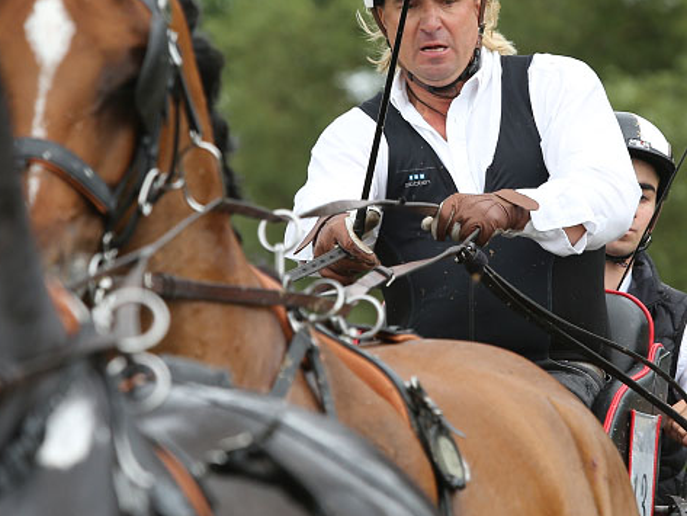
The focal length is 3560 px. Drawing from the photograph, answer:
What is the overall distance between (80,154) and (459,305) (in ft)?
12.1

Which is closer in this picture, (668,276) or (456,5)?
(456,5)

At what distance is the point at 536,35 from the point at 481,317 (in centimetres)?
3020

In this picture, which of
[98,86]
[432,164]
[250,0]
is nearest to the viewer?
[98,86]

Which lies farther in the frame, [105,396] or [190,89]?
[190,89]

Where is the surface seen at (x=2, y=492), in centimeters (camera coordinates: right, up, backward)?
(-43, -29, -450)

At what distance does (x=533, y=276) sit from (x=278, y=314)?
2481mm

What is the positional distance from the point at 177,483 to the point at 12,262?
1.52 feet

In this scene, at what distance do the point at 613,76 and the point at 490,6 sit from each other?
93.9 ft

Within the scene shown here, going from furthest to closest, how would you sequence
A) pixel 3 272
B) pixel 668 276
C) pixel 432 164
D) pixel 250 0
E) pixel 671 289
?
1. pixel 250 0
2. pixel 668 276
3. pixel 671 289
4. pixel 432 164
5. pixel 3 272

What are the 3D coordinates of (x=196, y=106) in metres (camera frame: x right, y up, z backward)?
(-0.32, 0.33, -7.88)

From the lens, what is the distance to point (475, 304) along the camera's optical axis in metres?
10.7

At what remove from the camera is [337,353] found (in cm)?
840

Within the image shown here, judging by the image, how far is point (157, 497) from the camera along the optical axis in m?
4.73

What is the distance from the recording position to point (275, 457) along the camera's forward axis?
18.0 feet

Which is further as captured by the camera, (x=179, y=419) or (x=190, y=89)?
(x=190, y=89)

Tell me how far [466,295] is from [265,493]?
528 centimetres

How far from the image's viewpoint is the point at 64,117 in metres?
7.06

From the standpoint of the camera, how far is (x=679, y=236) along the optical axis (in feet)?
123

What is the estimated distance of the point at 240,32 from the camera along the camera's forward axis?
44843 mm

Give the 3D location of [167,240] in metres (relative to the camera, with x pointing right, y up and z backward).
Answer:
(-0.37, 0.04, -7.55)

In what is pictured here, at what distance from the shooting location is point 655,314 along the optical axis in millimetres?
12321

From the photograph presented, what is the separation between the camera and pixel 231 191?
8267 millimetres
